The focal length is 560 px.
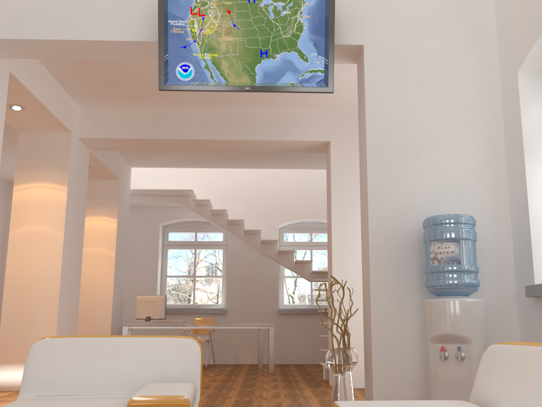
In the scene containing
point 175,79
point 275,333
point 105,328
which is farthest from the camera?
point 275,333

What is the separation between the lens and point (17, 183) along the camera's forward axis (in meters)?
6.65

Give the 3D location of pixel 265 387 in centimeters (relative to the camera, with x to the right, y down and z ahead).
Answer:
(-7, 214, 642)

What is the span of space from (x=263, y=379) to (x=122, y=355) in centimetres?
471

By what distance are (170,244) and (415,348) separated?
757 cm

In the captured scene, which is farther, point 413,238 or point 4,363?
point 4,363

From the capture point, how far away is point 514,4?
14.2 feet

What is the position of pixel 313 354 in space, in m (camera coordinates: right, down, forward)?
(0.79, 2.81, 10.27)

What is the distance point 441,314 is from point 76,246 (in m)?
4.80

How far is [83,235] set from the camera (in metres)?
7.20

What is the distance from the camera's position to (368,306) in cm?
425

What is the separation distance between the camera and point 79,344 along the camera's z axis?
2.98 metres

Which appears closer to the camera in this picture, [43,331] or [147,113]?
[43,331]

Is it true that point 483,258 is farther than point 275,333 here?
No

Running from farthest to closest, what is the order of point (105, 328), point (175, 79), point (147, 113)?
point (105, 328), point (147, 113), point (175, 79)

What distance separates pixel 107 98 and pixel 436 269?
4627 mm

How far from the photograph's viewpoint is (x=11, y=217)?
21.5 feet

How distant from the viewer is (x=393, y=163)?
4.40 meters

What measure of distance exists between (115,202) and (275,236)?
3.22m

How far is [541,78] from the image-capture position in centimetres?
423

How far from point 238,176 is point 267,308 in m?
2.63

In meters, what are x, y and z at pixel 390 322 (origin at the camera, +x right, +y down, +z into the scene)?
(0.90, 0.89, 4.13)

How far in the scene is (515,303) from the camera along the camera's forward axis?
4169 mm
